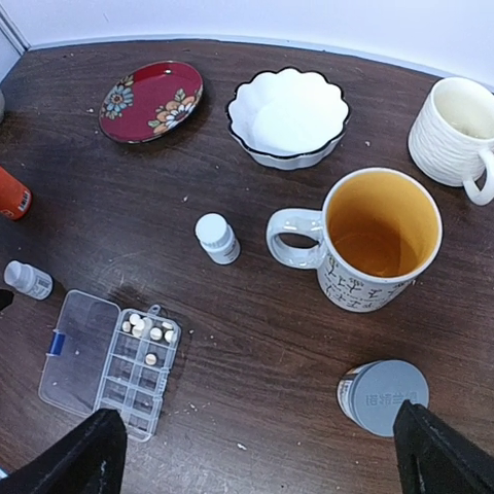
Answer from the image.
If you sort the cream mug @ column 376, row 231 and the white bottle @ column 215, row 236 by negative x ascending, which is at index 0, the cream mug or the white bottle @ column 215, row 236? The cream mug
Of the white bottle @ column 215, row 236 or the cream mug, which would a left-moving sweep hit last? The white bottle
